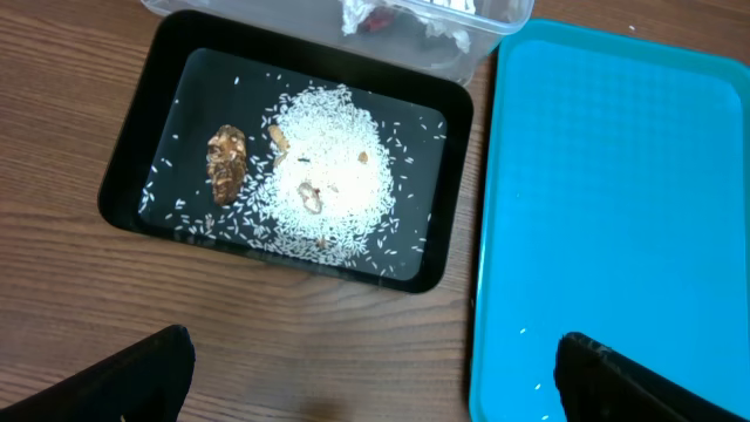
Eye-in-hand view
[INFO] line length the teal tray at <613, 258> to the black tray at <209, 50>: 43 centimeters
[INFO] the black tray at <209, 50> actual length: 27 centimeters
[INFO] the black tray at <209, 50> width (real): 19 centimeters
[INFO] depth at the teal tray at <613, 258>: 37 centimeters
